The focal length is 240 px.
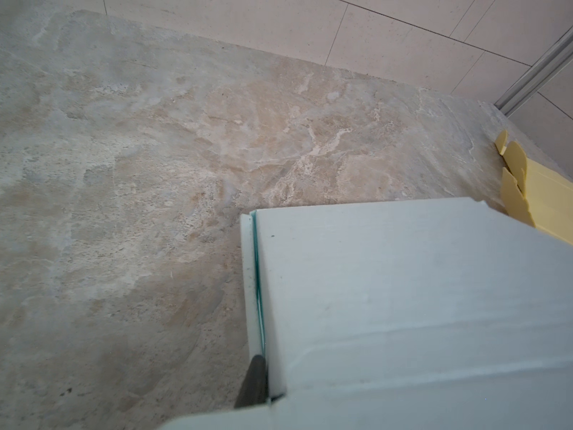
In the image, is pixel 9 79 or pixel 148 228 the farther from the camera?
pixel 9 79

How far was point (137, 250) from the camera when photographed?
147 millimetres

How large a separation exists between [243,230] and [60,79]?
0.22 meters

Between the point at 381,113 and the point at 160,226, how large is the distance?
351 mm

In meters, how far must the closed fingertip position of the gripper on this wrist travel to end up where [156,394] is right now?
0.07

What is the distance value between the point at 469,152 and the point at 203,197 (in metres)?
0.41

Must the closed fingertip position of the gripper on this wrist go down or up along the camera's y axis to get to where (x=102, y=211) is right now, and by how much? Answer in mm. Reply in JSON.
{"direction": "up", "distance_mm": 58}

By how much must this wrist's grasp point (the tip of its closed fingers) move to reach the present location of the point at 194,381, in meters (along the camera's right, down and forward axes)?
(-0.040, 0.026, 0.028)

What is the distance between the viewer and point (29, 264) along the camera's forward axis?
0.403ft

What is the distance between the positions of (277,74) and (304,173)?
180 millimetres

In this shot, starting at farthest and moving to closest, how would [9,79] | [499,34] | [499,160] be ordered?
[499,34], [499,160], [9,79]

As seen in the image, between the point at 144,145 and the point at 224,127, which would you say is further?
the point at 224,127

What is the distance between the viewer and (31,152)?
0.16 meters

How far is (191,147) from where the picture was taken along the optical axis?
0.21 m

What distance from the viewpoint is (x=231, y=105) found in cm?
27.1

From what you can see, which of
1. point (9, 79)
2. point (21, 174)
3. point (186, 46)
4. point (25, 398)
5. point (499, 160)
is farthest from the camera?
point (499, 160)

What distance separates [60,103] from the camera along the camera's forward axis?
194 mm

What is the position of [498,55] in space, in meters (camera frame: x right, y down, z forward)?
(0.415, -0.292, 0.529)

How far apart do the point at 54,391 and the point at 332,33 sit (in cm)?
50.9

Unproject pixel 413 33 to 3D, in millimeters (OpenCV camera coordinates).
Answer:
(217, -293, 453)

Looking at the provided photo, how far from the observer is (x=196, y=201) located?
7.21 inches

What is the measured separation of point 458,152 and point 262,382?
43.2 cm

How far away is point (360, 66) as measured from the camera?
471 mm

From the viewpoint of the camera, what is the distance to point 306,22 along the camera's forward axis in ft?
1.30

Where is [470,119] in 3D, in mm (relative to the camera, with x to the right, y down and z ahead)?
(341, -165, 489)

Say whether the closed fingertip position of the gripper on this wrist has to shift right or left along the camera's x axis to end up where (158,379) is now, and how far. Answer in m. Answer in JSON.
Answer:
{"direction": "left", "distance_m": 0.057}

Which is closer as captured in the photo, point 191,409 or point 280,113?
point 191,409
